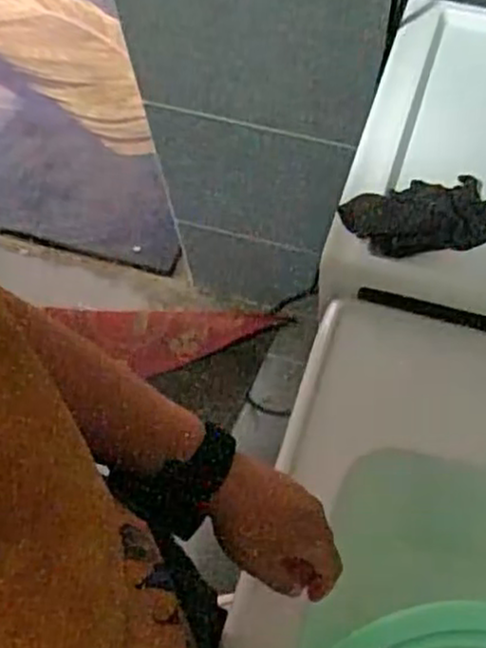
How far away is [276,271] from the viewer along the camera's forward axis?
56.43 inches

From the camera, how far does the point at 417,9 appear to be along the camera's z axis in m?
0.764

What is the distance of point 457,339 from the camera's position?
65.3 cm

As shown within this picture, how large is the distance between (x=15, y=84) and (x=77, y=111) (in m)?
0.171

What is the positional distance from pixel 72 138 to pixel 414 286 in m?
1.323

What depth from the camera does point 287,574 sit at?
0.467 meters

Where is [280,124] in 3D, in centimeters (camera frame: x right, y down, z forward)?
(5.5, -28.1, 105.0)

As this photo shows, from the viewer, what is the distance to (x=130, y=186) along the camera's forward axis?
166.4 centimetres

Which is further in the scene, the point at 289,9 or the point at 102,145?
the point at 102,145

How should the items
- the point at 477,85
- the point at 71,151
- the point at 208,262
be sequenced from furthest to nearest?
1. the point at 71,151
2. the point at 208,262
3. the point at 477,85

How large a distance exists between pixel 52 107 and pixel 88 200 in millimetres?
290

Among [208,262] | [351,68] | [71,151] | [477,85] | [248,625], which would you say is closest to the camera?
[248,625]

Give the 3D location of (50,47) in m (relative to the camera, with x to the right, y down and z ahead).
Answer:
(-0.463, -0.668, 1.851)

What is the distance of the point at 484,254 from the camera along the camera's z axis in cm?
64.2

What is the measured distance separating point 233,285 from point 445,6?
0.810 metres

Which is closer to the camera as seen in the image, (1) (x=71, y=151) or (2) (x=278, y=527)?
(2) (x=278, y=527)

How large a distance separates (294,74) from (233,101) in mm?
129

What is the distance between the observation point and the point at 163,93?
108.9cm

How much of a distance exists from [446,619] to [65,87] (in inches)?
64.38

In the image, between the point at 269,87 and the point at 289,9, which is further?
the point at 269,87

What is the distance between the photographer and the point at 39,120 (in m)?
1.802

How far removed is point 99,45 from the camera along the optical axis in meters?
1.846

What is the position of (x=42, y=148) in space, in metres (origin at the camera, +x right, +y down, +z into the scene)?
(-0.464, -0.406, 1.762)
